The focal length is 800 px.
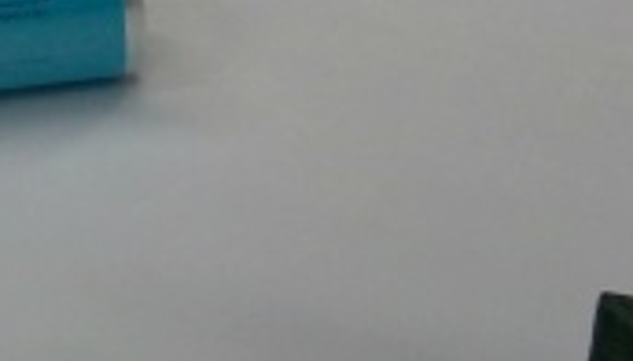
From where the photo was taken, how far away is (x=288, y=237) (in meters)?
0.219

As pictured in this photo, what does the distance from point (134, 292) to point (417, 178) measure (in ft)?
0.306

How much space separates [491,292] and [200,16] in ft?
0.526

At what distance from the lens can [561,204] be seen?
24.2 centimetres

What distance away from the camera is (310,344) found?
19.1 centimetres

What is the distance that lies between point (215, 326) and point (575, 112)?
151mm

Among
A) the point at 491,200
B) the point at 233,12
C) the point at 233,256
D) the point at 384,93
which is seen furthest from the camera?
the point at 233,12

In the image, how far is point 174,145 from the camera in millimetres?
245

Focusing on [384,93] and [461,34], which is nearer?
[384,93]

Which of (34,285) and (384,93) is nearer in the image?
(34,285)

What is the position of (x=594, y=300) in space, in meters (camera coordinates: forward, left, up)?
(0.213, -0.070, -0.031)

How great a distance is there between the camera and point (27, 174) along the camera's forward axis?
22.8 centimetres

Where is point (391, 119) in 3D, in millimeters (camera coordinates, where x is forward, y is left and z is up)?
(267, -23, 19)

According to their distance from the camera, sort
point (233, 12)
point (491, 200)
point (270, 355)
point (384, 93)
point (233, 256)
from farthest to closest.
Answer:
point (233, 12) > point (384, 93) > point (491, 200) > point (233, 256) > point (270, 355)

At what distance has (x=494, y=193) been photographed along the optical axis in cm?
24.2

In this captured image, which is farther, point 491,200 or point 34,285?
point 491,200

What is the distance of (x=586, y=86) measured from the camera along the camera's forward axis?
293 millimetres

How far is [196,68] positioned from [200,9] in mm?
42

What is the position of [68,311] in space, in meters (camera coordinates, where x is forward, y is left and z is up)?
(0.190, 0.061, -0.032)

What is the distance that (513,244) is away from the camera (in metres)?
0.226

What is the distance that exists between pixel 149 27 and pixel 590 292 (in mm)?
179

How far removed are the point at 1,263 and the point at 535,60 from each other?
0.653 feet

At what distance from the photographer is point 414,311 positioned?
20.2 cm
